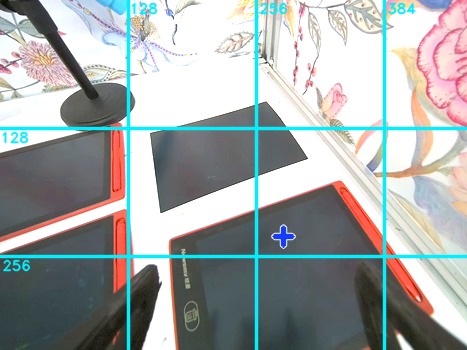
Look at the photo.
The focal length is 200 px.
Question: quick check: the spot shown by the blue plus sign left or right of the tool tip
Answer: Right

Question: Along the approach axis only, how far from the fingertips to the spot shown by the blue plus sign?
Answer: Roughly 103 millimeters

